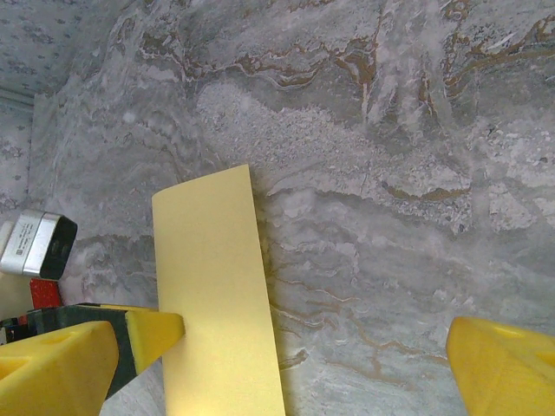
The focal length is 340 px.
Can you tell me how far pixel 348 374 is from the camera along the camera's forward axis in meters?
0.17

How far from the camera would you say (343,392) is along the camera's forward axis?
174 mm

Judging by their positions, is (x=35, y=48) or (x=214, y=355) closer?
(x=214, y=355)

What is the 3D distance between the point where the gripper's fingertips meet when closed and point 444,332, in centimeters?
9.0

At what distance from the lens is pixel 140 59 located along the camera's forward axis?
0.38m

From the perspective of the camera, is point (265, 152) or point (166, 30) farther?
point (166, 30)

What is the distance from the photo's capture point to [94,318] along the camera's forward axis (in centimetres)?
18.6

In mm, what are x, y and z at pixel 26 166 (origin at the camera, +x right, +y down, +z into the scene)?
(-527, -87, 700)

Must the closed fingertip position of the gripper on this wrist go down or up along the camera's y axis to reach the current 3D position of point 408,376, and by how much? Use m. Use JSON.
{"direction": "down", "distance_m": 0.042}

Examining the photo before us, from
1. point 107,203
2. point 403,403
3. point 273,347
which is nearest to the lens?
point 403,403

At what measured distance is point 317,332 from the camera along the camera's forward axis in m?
0.19

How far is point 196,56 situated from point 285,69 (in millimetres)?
118

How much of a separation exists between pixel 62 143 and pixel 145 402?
0.44 metres

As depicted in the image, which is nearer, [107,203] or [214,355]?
[214,355]

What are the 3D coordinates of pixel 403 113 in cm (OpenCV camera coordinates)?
(6.2, -4.8, 16.8)

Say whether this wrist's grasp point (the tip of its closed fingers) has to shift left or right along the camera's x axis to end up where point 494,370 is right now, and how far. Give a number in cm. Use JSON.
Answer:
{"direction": "right", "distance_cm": 4.8}

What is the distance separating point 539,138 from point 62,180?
0.59m

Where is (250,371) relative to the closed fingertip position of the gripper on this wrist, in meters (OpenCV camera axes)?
(-0.018, 0.062, 0.107)

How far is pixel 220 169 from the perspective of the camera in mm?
261

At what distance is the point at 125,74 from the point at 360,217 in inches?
14.19

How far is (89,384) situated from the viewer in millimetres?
82

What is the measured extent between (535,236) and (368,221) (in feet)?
0.23

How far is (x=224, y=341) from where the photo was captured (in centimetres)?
21.0

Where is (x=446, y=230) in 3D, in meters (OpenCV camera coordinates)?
(0.074, 0.010, 0.149)

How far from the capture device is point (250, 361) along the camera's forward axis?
0.20 meters

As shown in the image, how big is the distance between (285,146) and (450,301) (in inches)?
5.10

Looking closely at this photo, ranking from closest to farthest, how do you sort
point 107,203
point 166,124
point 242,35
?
point 242,35
point 166,124
point 107,203
